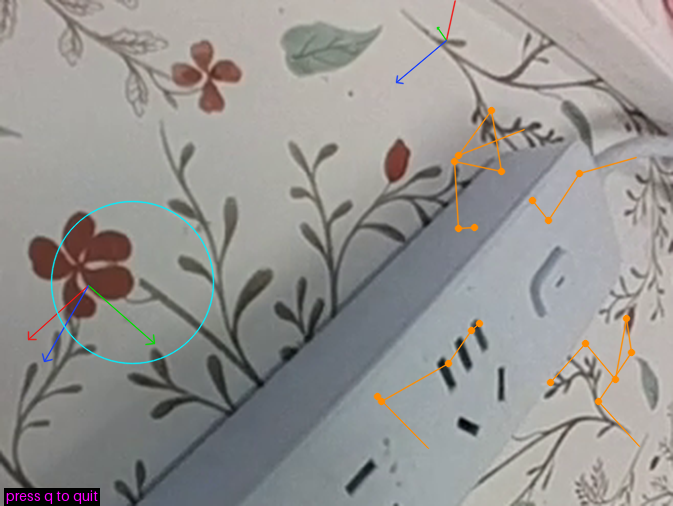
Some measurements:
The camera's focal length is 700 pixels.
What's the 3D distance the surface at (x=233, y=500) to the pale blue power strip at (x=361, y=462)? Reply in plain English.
Looks like 26 mm.
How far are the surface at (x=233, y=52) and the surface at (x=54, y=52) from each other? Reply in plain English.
roughly 39 mm
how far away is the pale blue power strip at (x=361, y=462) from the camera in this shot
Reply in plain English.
Roughly 124 mm.
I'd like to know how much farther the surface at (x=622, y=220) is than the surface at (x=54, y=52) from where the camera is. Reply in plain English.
The surface at (x=622, y=220) is 130 mm farther back.
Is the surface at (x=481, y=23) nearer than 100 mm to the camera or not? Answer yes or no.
no
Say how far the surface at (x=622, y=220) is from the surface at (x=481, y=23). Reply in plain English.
Looks like 97 mm.
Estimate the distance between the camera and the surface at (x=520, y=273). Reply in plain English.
155 mm from the camera.
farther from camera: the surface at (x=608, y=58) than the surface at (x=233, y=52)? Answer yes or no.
yes
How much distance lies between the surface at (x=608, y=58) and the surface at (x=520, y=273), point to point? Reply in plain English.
About 103 mm apart.
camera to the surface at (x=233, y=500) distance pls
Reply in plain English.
I'd say 109 mm.
